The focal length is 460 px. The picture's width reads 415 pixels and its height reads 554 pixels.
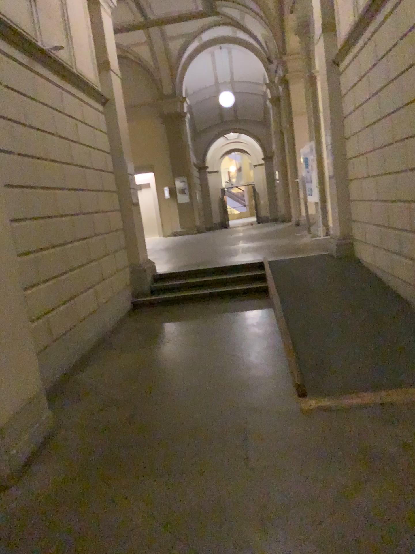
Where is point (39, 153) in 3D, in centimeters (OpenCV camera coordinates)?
(-153, -107, 419)

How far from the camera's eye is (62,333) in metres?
4.30

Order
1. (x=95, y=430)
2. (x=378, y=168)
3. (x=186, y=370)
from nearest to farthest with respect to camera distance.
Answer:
1. (x=95, y=430)
2. (x=186, y=370)
3. (x=378, y=168)

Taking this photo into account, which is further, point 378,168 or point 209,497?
point 378,168

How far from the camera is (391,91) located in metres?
4.31

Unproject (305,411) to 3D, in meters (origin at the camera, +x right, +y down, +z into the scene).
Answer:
(0.63, 0.90, 2.95)

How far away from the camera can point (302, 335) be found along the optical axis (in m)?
4.11

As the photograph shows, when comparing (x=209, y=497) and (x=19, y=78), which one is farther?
(x=19, y=78)

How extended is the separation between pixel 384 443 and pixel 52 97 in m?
4.28

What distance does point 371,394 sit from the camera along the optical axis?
9.94 feet

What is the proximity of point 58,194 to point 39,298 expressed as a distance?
3.86ft

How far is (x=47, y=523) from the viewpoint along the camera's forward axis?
2.18 metres

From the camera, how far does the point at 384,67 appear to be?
441cm

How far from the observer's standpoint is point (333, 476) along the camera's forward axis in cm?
225

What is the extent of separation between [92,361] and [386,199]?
3407 mm

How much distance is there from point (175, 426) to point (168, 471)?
51 centimetres

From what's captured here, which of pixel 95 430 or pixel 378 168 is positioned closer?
pixel 95 430

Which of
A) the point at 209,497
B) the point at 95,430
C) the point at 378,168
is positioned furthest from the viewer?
the point at 378,168

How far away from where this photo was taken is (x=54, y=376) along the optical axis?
392cm

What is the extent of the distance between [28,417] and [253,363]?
1855 mm

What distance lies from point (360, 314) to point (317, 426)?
1906 millimetres

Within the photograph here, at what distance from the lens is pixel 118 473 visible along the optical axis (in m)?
2.51

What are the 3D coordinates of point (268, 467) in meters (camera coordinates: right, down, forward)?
(0.32, 1.02, 2.39)
